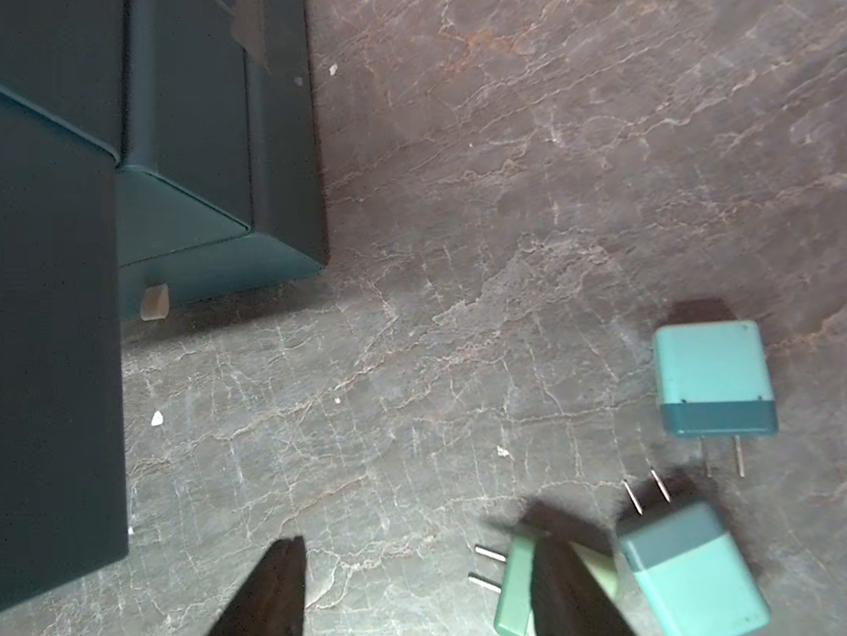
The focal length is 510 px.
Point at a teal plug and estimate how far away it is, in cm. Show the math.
Location: (681, 550)
Opposite edges: (638, 582), (729, 535)
Apparent size = √((729 − 638)² + (582 − 535)²) = 102 px
Real size ≈ 4.0 cm
Depth = focal length × real size / apparent size = 510 × 4.0 / 102 = 20.0 cm
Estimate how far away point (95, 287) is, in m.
0.151
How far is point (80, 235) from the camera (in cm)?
14.9
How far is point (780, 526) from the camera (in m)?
0.222
